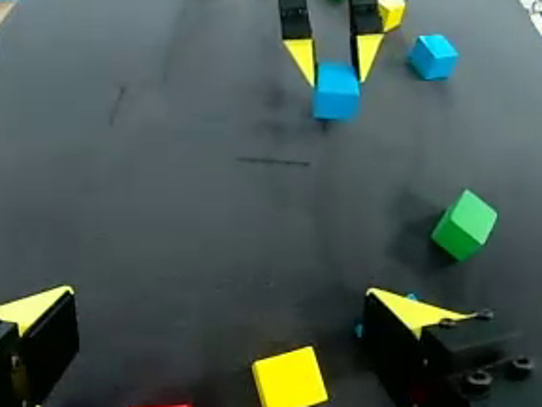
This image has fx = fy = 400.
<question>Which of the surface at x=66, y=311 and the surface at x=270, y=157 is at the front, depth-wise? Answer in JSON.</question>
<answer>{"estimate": "surface at x=66, y=311"}</answer>
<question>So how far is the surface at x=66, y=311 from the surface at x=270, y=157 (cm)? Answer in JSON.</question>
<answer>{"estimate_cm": 20.5}</answer>
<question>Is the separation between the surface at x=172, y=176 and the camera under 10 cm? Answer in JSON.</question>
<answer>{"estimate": false}</answer>
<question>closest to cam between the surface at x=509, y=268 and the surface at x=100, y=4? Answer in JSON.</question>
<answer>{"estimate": "surface at x=509, y=268"}</answer>
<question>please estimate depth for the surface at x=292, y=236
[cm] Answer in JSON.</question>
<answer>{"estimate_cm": 25.5}</answer>
